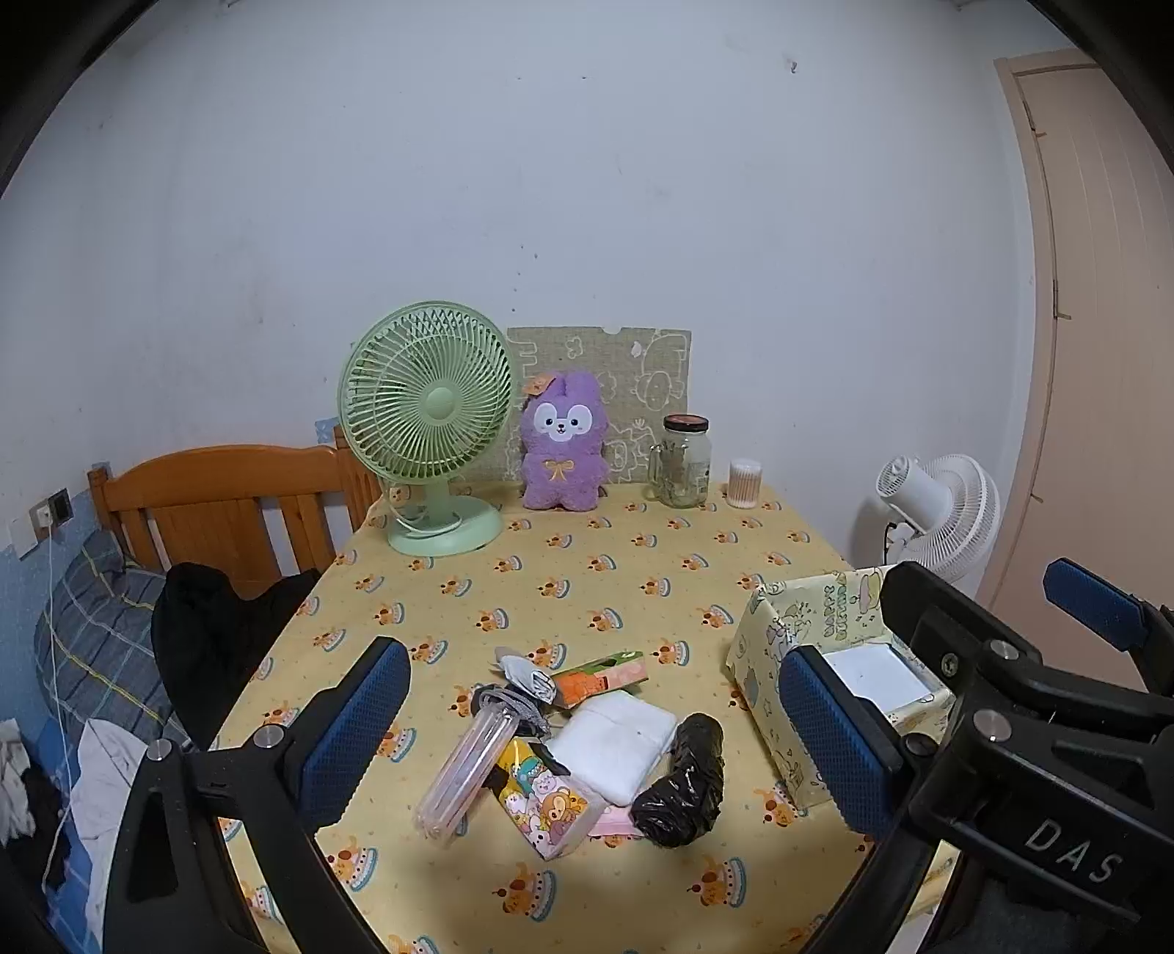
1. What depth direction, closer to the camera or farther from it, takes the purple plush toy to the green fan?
closer
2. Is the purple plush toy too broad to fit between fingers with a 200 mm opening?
no
